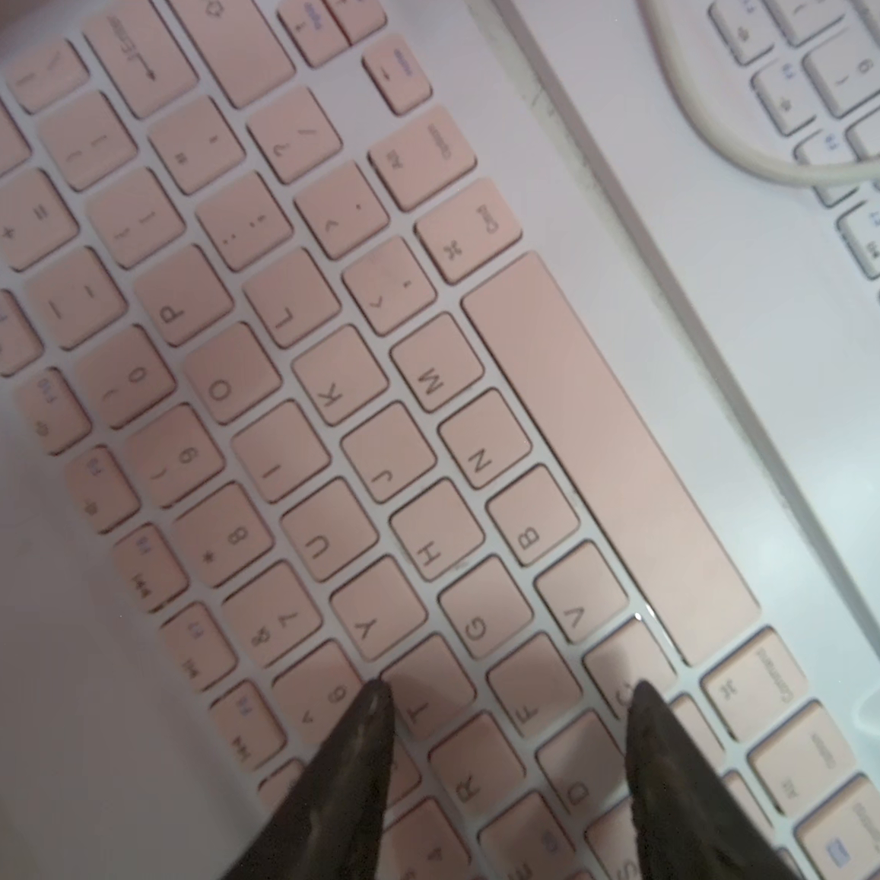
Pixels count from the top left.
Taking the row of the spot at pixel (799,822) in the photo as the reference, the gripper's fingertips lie above it.
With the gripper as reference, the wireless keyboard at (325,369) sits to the left.
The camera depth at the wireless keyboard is 9.7 centimeters.
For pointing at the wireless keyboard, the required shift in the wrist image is up.
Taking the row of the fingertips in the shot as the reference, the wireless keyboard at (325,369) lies above it.
